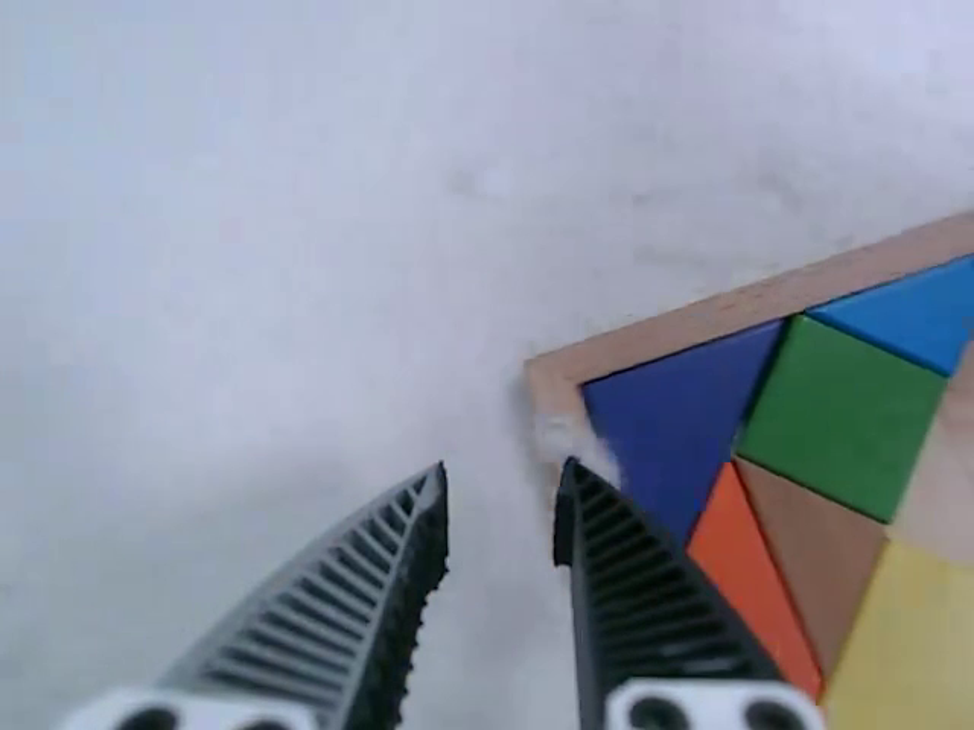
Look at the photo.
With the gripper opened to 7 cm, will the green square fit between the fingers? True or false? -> true
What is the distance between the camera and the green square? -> 14.8 cm
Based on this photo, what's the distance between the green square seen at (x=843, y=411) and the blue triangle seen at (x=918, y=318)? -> 2.8 cm
